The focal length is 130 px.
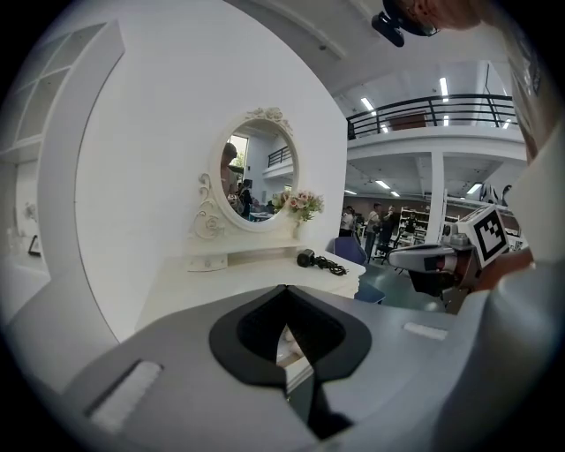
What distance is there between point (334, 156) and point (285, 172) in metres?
0.537

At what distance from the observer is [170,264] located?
1.577 ft

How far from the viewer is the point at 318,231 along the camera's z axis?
1.035m

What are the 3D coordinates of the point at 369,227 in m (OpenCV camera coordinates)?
(2.394, 0.093, 3.350)

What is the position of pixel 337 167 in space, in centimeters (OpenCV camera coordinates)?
(48.0, -50.2, 108.4)

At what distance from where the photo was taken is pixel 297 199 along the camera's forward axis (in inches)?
27.86

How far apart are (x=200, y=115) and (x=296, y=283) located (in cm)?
87.4

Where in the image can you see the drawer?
[284,347]

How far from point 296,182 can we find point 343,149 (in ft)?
2.434

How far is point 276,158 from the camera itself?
0.748m

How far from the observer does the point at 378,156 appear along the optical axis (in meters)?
2.258

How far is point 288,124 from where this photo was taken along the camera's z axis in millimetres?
676

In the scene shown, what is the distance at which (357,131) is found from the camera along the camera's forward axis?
102.22 inches

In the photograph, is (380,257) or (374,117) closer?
(374,117)

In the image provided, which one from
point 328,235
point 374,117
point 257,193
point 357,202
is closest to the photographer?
point 257,193

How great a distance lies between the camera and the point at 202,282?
422 millimetres

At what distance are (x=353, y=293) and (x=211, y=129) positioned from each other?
1126 mm
